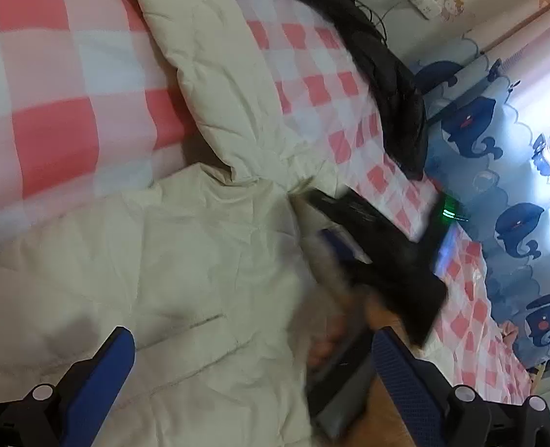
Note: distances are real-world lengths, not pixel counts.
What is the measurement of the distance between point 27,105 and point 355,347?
0.230m

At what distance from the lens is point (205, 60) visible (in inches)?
7.60

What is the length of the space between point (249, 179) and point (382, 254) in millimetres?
106

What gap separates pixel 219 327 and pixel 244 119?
0.149 meters

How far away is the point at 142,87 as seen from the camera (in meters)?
0.172

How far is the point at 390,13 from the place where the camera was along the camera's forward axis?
0.689 metres

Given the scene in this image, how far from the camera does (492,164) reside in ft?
2.381

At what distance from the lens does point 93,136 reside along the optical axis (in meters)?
0.145

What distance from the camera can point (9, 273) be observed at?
0.091 meters

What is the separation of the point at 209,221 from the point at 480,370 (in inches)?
31.93

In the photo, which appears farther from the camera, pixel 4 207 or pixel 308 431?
pixel 308 431

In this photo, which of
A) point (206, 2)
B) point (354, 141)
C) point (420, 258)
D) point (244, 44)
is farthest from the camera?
point (354, 141)

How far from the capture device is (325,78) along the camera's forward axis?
456 millimetres

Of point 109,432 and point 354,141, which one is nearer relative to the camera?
point 109,432

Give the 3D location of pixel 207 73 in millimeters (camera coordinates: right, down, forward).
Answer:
(-46, -108, 193)

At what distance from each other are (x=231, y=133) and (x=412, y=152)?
2.034 feet

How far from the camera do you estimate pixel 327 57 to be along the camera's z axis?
0.470 metres

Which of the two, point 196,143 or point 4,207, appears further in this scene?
point 196,143

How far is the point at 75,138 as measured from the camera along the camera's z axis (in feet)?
0.451

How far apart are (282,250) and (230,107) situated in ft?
0.365

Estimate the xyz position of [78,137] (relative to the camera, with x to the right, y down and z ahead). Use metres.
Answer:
(-0.108, -0.051, 0.139)

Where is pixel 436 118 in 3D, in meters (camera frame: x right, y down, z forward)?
(0.466, -0.308, 0.743)

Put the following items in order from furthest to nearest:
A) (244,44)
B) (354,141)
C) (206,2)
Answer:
(354,141)
(244,44)
(206,2)
